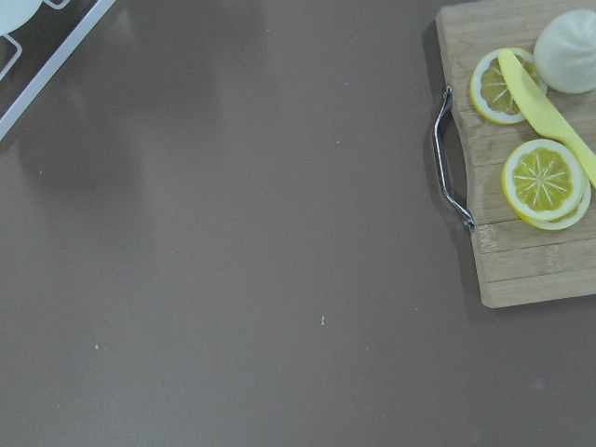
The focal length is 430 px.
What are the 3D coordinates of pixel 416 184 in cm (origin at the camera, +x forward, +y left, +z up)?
(34.6, -9.4, 3.3)

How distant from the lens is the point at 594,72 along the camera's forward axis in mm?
301

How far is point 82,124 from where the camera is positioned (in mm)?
356

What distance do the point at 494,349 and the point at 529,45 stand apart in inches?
9.35

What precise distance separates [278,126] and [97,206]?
16.2cm

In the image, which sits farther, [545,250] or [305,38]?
[305,38]

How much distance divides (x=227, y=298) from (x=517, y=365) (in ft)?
0.77

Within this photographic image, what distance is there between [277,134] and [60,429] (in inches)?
11.69

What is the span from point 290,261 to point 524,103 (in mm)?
213

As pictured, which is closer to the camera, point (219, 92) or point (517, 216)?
point (517, 216)

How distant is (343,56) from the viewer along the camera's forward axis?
1.150 ft

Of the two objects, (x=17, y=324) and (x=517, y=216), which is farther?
(x=17, y=324)

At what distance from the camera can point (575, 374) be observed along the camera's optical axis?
0.34 metres

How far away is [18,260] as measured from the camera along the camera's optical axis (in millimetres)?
354

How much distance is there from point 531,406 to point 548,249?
0.12m

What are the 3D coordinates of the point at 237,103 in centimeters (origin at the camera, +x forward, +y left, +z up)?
(35.2, 4.9, 9.9)

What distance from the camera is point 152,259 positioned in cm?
35.1

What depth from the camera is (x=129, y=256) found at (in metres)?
0.35

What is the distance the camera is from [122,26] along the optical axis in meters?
0.36

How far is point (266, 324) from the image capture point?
0.35 metres

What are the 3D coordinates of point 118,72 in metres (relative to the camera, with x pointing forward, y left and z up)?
(0.356, 0.148, 0.127)
